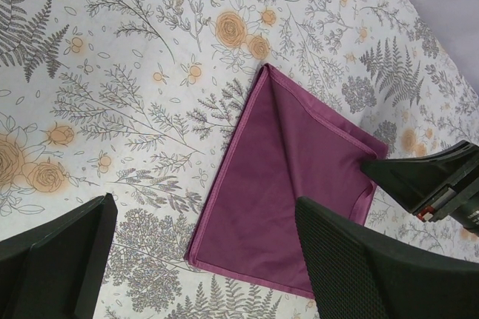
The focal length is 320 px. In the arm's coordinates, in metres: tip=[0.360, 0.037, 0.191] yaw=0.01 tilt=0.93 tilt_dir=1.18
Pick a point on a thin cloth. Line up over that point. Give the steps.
Thin cloth: pixel (299, 149)
Going straight down, the gripper lands at: (119, 171)
Offset right in the image ~ 0.224 m
Offset up in the image ~ 0.021 m
Image right, in the arm's axes = (cos(yaw), sin(yaw)) = (cos(0.01), sin(0.01)) = (1.000, 0.010)
Image up, in the arm's axes = (-sin(yaw), cos(yaw)) = (-0.010, 1.000)
Move = offset right * image right + offset up * image up = 0.224 * (1.000, 0.010) + 0.021 * (-0.010, 1.000) = (0.224, 0.023) m
New position = tip + move = (0.360, 0.037) + (0.224, 0.023) = (0.584, 0.060) m
Distance to move = sqrt(0.224**2 + 0.023**2) = 0.225 m
Lined up already (within 0.02 m)? 0.225 >= 0.02, so no
